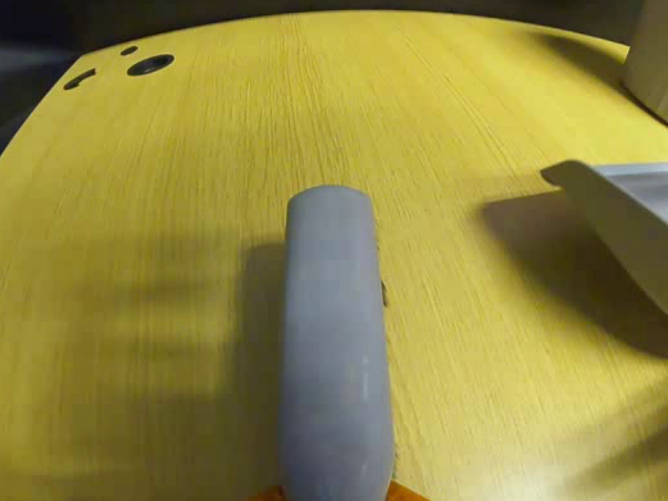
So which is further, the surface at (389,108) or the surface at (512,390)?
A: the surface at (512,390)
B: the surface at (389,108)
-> B
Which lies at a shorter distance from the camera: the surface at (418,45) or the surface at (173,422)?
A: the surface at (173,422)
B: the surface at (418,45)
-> A
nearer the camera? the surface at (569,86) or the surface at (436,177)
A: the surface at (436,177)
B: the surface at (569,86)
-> A
